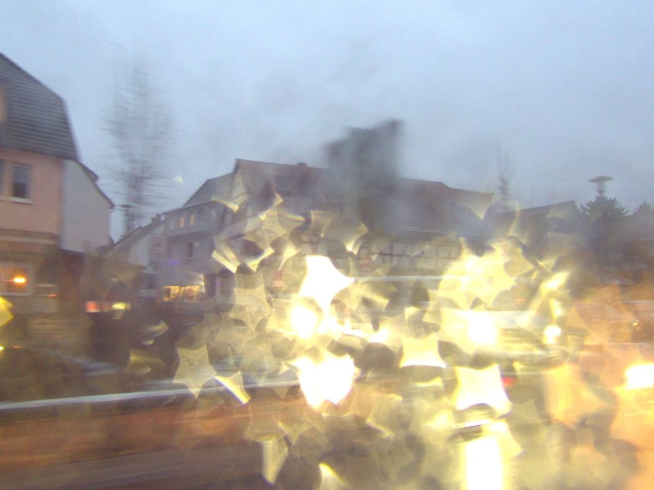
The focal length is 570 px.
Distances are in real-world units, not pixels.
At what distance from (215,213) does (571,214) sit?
1107 inches

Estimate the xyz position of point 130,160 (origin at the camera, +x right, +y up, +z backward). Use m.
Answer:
(-3.69, 1.54, -10.40)

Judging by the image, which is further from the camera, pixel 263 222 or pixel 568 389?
pixel 263 222

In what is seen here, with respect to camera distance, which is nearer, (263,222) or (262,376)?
(262,376)

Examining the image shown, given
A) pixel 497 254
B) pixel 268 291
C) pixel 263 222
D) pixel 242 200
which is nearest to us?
pixel 497 254

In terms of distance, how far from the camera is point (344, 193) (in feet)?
30.9

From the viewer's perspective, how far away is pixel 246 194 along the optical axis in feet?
123

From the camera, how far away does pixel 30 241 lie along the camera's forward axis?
18.9m

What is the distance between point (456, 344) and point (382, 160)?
3461 millimetres

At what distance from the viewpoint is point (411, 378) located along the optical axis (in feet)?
35.8

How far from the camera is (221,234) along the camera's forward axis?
138ft

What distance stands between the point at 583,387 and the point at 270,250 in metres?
26.6

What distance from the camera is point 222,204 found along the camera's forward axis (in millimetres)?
41664

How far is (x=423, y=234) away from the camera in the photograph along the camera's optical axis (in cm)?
4091

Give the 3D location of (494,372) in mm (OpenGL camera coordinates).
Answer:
(2768, -2081, -9982)

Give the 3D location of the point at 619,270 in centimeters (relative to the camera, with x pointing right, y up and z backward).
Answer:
(2500, -227, -5390)

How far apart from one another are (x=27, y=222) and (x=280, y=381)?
16.7m

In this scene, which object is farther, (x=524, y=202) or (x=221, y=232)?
(x=221, y=232)

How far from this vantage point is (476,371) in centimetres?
1003

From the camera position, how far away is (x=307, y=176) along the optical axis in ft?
134

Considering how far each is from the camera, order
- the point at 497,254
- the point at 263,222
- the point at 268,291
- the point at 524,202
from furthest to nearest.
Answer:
the point at 263,222, the point at 268,291, the point at 524,202, the point at 497,254

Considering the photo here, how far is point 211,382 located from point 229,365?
1.80 m

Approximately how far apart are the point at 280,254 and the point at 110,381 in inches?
1179
